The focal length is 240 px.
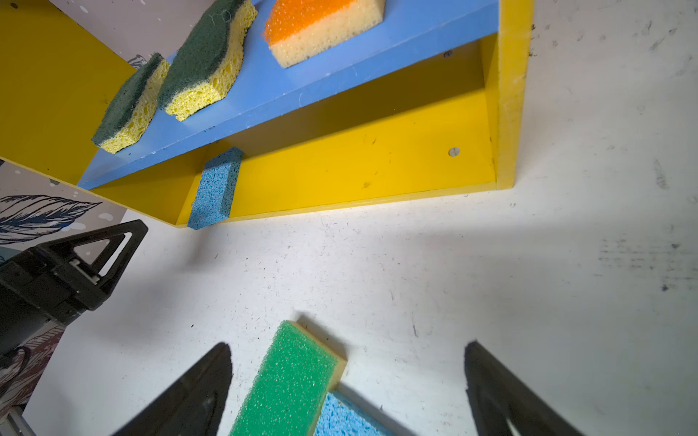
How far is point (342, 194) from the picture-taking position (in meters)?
0.27

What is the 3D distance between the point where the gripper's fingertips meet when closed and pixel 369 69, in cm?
12.5

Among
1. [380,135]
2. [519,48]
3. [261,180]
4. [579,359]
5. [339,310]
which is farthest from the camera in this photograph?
[261,180]

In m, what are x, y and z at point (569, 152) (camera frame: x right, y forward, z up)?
(0.174, 0.191, 0.044)

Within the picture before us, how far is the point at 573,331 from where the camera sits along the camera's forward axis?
15.2 centimetres

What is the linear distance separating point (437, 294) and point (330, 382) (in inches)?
4.28

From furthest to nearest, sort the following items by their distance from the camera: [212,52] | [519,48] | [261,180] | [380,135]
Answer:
1. [261,180]
2. [380,135]
3. [212,52]
4. [519,48]

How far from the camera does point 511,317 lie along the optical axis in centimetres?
16.9

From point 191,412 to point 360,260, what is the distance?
0.18 meters

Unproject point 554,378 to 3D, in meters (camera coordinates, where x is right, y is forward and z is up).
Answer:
(0.125, 0.148, -0.095)

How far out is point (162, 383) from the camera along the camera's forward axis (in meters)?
0.31

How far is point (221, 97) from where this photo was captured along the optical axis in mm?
191

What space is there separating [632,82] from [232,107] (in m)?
0.30

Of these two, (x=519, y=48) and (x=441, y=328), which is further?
(x=441, y=328)

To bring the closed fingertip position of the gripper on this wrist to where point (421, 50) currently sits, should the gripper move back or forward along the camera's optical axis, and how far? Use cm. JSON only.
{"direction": "forward", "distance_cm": 2.1}

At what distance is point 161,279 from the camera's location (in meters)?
0.40

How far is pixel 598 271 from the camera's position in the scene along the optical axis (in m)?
0.16

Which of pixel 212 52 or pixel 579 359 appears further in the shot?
pixel 212 52

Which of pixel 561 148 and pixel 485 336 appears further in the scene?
pixel 561 148

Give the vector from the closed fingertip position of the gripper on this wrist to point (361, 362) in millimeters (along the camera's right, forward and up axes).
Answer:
(12, 110, -67)

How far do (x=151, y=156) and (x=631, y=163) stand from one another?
0.39 metres

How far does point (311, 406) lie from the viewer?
0.19 meters

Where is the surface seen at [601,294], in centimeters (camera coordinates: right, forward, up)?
(15.8, 15.2, -4.8)

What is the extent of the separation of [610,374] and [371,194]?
19.9cm

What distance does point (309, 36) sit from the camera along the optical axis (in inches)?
5.42

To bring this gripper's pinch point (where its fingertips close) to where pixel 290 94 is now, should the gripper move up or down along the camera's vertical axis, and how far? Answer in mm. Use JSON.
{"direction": "up", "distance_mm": 117}
